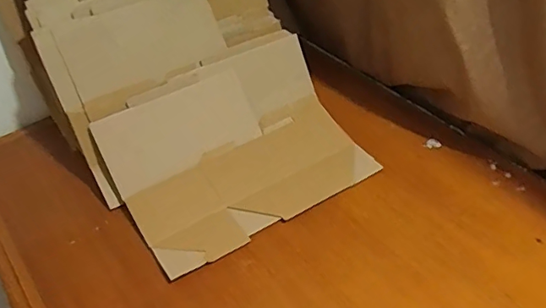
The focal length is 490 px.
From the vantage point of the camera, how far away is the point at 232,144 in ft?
2.83

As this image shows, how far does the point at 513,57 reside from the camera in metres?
0.71

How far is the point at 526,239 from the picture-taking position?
74.2 cm

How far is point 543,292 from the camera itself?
26.43 inches

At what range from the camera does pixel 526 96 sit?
0.72 m

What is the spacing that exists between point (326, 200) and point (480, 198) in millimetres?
251

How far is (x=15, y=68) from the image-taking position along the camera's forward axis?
902 mm

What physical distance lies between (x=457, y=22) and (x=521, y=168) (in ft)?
1.01

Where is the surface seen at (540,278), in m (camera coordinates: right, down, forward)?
(0.374, 0.174, 0.689)

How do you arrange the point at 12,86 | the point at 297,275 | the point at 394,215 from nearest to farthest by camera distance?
the point at 297,275, the point at 394,215, the point at 12,86

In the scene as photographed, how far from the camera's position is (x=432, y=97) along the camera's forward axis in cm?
95.1

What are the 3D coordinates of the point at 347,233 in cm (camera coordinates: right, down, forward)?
(11.5, 12.1, 75.6)

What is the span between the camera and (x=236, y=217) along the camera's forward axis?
0.78m

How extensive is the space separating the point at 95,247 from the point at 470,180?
0.62m

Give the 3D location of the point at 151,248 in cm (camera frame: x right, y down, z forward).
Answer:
(-18.0, 14.0, 73.0)

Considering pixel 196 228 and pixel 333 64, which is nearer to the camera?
pixel 196 228

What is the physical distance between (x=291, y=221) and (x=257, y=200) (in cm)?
6.8

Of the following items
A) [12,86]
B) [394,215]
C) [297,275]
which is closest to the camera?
[297,275]

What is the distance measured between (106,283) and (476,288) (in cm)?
52.2

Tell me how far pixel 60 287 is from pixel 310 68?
575 mm

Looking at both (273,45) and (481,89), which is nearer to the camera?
(481,89)

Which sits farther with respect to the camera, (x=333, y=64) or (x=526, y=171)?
(x=333, y=64)

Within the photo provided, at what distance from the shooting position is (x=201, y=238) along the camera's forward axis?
75.5cm
